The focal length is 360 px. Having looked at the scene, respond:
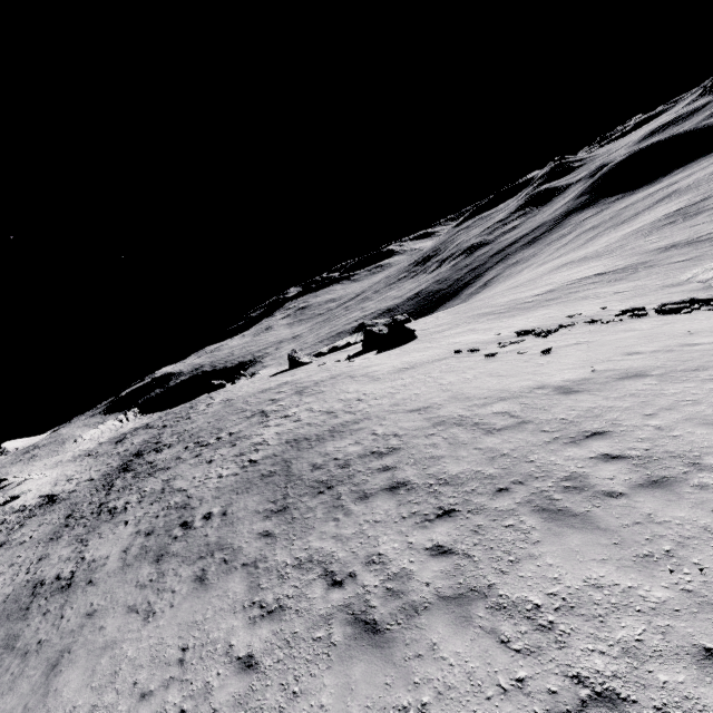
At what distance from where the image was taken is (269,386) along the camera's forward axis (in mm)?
35812

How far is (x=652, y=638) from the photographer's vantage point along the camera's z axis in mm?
4332

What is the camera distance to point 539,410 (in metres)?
10.8

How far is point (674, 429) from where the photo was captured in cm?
772

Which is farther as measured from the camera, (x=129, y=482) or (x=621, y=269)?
(x=621, y=269)

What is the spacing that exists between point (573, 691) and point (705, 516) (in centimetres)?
349

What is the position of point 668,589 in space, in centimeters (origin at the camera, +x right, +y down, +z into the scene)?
(418, 313, 477)

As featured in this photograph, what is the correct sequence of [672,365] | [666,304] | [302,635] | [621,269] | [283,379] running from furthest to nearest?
[621,269]
[283,379]
[666,304]
[672,365]
[302,635]

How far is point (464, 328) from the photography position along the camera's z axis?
118 ft

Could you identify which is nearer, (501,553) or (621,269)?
(501,553)

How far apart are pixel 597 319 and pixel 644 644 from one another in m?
22.3

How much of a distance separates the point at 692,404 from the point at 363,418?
11.0 m

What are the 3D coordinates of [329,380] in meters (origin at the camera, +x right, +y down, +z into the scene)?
(-2.09, 1.84, 27.34)

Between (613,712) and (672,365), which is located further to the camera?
(672,365)

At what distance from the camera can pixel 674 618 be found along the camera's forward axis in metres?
4.43

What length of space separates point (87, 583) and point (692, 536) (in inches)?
703

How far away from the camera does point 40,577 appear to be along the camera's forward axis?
637 inches

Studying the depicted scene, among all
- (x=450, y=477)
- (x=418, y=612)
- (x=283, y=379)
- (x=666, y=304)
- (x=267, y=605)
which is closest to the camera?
(x=418, y=612)

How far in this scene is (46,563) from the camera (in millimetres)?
17750

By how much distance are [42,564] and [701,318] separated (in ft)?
112

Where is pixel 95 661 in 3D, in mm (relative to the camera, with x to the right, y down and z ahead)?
(-6378, 7438, 8703)

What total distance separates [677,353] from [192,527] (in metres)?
18.2

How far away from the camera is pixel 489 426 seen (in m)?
11.1
